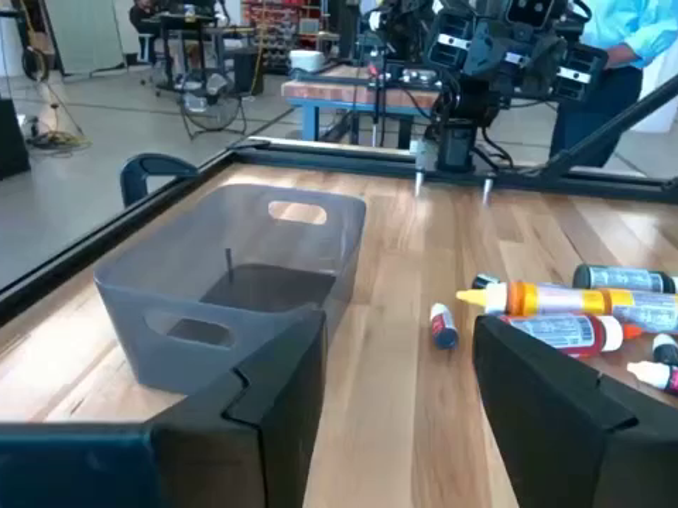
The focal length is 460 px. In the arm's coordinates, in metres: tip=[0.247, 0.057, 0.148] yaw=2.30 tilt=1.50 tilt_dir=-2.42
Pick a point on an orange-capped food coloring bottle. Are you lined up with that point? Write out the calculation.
Orange-capped food coloring bottle: pixel (585, 336)
Spot straight below the gripper: below the image
Offset right in the image: about 0.159 m
Offset up in the image: about 0.199 m
Image right, in the arm's axes = (cos(yaw), sin(yaw)) = (cos(2.30), sin(2.30)) = (-0.666, 0.746)
Image up, in the arm's axes = (-sin(yaw), cos(yaw)) = (-0.746, -0.666)
Move = offset right * image right + offset up * image up = 0.159 * (-0.666, 0.746) + 0.199 * (-0.746, -0.666) = (-0.254, -0.014) m
Goal = tip + move = (0.247, 0.057) + (-0.254, -0.014) = (-0.007, 0.043) m
Length of the move = sqrt((-0.254)^2 + (-0.014)^2) = 0.254 m
Lined up (within 0.02 m)? 0.254 >= 0.02, so no
